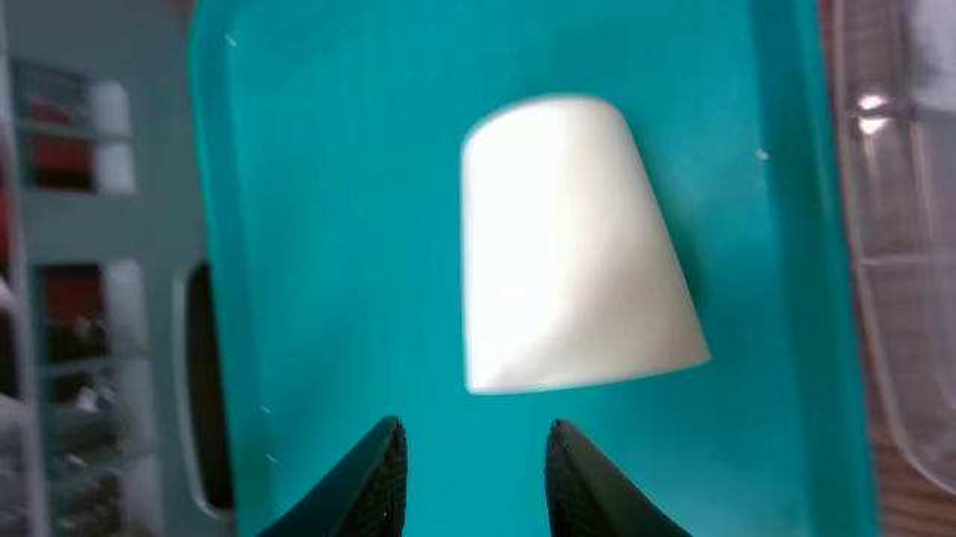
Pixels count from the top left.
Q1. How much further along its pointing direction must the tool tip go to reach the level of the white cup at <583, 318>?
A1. 5.2 cm

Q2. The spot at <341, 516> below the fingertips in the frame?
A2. yes

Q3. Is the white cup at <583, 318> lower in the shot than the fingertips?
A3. no

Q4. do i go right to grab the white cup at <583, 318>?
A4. yes

